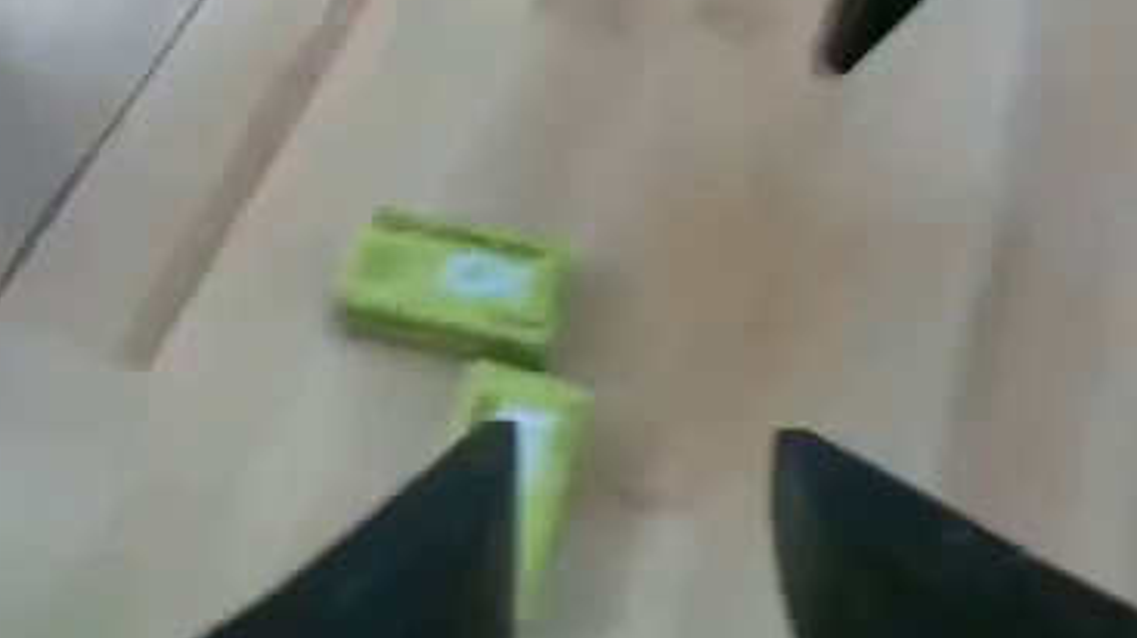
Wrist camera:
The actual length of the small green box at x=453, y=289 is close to 0.048 m.
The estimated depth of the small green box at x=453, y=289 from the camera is 0.221 m.
